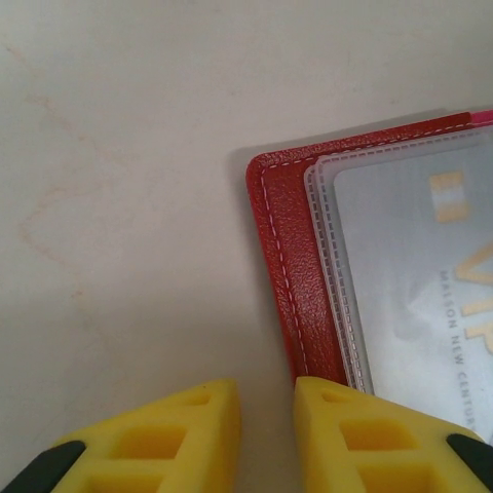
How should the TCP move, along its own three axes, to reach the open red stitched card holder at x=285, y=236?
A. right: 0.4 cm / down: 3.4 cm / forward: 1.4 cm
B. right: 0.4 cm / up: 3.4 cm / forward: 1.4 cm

B

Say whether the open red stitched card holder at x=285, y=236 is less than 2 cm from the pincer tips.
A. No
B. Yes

A

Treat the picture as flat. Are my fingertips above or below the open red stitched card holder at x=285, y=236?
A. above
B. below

B

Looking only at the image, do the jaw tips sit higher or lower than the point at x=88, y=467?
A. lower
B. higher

B

